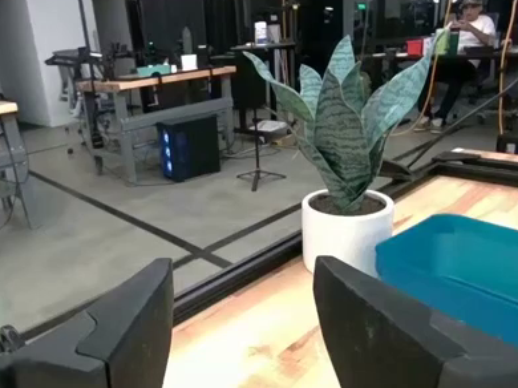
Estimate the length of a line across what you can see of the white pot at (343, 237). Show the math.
Physical span ≈ 9.2 cm
Opposite edges: (302, 233), (392, 233)
Apparent span = 392 − 302 = 90 px
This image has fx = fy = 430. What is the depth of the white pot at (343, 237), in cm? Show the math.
Depth = focal length × physical span / apparent span = 430 × 9.2 / 90 = 44.0 cm
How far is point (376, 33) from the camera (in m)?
4.256
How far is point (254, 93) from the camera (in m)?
4.243
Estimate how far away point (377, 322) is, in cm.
7.4
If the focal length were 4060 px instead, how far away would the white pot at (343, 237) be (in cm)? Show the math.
Depth = focal length × physical span / apparent span = 4060 × 9.2 / 90 = 415.0 cm
